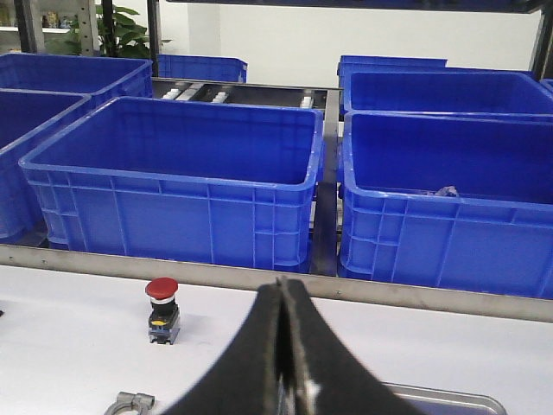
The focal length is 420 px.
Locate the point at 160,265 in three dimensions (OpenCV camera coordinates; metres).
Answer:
(-0.174, 0.104, 0.654)

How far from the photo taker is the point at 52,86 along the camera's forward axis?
1.196 m

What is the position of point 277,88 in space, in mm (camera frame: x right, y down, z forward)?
(14, -378, 1477)

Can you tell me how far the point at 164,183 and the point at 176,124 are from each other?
0.311 metres

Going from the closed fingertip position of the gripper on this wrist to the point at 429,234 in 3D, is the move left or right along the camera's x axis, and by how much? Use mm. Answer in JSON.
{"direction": "right", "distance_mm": 204}

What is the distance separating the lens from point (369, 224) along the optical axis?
574 mm

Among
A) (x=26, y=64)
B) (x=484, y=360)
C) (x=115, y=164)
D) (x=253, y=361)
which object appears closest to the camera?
(x=253, y=361)

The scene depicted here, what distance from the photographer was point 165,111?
0.856 m

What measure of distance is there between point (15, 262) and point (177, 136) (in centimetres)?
36.7

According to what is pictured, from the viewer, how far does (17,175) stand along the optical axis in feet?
2.213

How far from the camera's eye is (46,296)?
2.020 ft

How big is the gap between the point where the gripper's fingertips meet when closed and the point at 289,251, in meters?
0.504

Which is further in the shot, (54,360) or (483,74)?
(483,74)

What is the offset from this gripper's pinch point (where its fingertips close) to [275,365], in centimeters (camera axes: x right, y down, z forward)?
(-0.3, -0.1, -3.8)

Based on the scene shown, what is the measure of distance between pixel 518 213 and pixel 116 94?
0.811 m

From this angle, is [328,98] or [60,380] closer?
[60,380]

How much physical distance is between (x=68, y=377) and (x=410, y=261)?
0.450 metres

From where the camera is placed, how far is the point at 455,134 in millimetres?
794

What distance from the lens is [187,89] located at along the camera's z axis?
4.630 ft

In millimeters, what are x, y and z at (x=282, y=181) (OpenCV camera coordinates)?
(19, -33, 887)

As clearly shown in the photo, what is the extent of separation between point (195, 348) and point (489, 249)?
400mm

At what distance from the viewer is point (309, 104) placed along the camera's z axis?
54.06 inches

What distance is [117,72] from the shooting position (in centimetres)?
114.7

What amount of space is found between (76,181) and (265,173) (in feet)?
1.266

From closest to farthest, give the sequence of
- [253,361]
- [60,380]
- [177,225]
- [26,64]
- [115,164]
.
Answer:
[253,361]
[60,380]
[177,225]
[115,164]
[26,64]

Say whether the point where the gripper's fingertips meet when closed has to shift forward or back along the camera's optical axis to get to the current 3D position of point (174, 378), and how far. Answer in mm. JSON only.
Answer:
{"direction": "forward", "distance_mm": 367}

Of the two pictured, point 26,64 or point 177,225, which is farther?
point 26,64
